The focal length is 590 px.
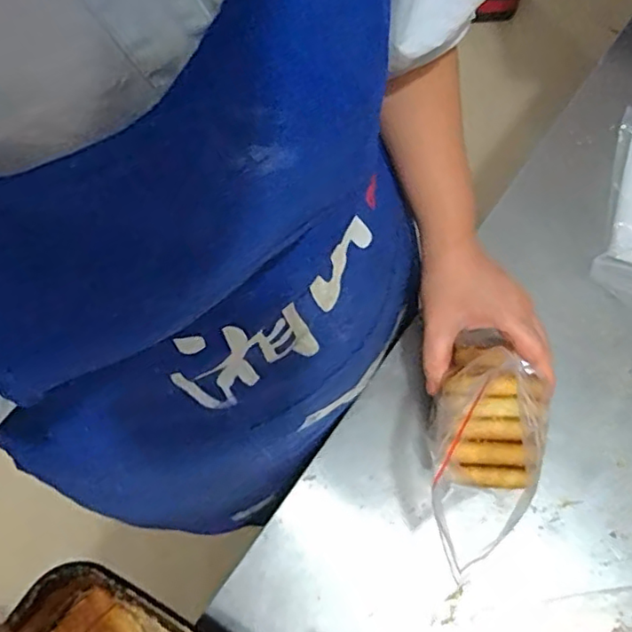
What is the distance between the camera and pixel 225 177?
189mm

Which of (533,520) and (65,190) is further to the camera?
(533,520)

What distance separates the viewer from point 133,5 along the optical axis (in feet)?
0.55

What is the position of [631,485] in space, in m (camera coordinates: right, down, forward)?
(0.277, 0.149, 0.496)

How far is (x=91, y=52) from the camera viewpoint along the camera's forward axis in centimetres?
16.8

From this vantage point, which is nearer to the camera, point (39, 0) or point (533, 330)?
point (39, 0)

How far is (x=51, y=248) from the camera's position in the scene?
0.608 ft

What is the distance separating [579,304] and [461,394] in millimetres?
210

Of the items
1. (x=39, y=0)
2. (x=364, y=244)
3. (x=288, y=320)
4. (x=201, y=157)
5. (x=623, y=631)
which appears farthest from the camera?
(x=623, y=631)

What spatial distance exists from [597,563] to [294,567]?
25.2 centimetres

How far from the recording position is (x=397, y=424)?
1.777ft

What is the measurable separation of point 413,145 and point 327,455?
28.1 centimetres

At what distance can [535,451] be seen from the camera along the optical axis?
0.43m

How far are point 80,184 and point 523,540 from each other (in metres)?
0.46

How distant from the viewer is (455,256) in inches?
17.54

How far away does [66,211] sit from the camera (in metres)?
0.18

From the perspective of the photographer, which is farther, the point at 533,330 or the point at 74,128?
the point at 533,330

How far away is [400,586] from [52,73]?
466 mm

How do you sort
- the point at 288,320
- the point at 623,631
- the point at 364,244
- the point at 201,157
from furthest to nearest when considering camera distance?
the point at 623,631 > the point at 364,244 > the point at 288,320 > the point at 201,157

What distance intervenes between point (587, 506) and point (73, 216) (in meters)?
0.48

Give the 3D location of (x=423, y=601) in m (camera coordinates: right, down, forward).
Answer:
(0.091, 0.230, 0.499)

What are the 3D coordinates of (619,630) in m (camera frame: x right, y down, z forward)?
(0.244, 0.252, 0.466)

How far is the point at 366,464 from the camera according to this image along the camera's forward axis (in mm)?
539
